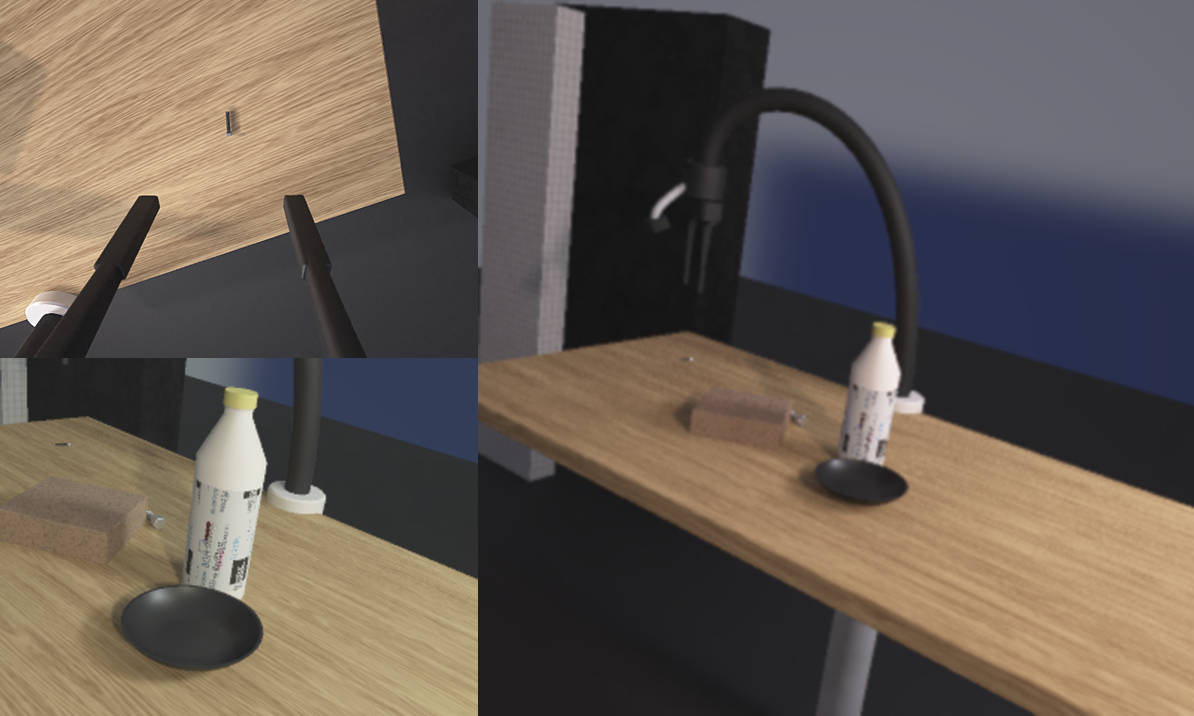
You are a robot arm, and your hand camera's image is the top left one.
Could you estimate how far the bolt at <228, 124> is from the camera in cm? roughly 24.1 cm
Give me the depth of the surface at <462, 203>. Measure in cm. roughly 118.7 cm
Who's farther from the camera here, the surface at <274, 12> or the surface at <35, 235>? the surface at <35, 235>
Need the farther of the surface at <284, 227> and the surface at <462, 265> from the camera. the surface at <462, 265>
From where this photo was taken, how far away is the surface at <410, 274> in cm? roughly 154.8 cm
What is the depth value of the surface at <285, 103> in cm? roughly 23.5 cm
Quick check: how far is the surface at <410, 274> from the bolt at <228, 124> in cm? roughly 182.6 cm
